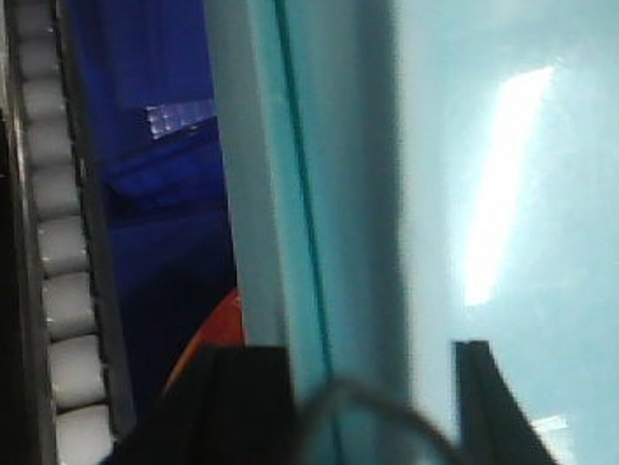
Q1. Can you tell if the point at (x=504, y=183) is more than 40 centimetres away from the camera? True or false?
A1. false

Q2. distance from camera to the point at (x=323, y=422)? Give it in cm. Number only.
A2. 9.9

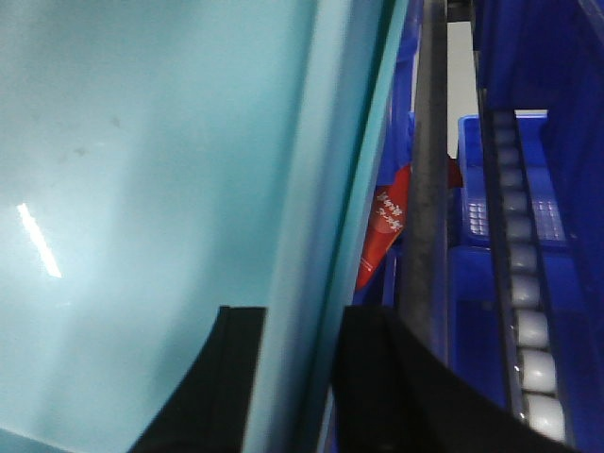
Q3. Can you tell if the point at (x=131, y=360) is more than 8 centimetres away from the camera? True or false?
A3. true

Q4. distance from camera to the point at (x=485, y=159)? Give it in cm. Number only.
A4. 53.9

